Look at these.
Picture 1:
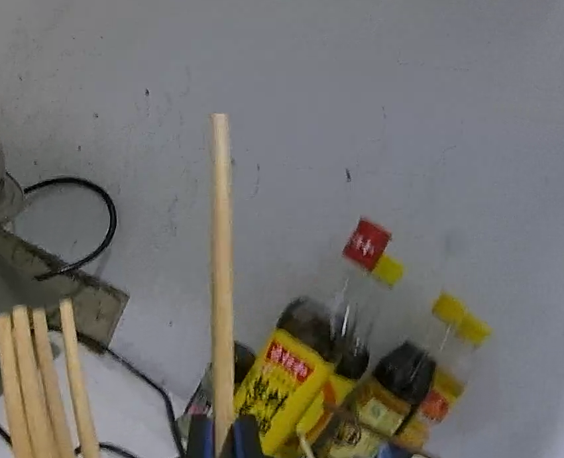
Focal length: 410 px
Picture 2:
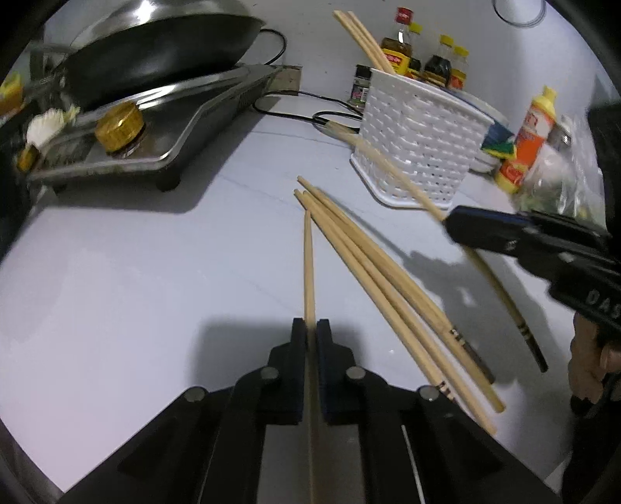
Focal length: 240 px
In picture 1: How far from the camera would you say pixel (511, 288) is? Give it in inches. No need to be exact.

17in

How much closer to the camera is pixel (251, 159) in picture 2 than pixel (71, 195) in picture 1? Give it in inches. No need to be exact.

7in

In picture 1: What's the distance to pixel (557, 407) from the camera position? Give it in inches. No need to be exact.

17in

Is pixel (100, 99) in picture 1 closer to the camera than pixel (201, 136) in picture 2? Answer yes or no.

no

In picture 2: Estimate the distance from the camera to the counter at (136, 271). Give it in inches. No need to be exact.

5in

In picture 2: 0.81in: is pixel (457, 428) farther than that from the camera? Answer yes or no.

yes

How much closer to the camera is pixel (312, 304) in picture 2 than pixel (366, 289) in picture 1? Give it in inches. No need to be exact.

9in

